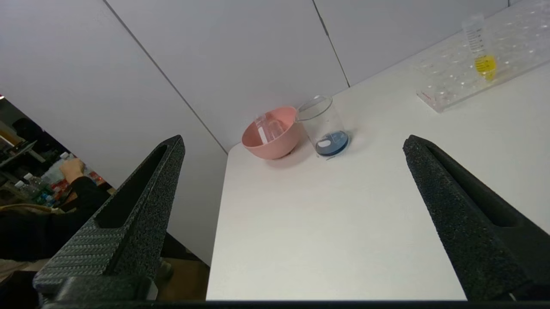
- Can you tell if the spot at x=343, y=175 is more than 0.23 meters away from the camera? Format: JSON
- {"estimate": true}
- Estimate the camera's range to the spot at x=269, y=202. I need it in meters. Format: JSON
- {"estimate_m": 0.566}
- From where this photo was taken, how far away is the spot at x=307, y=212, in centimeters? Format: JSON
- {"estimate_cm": 49.4}
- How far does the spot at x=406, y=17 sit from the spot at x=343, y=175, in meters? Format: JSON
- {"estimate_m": 0.426}
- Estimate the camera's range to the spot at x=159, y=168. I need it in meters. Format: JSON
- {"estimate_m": 0.097}
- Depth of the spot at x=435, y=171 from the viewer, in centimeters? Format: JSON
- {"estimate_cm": 9.7}
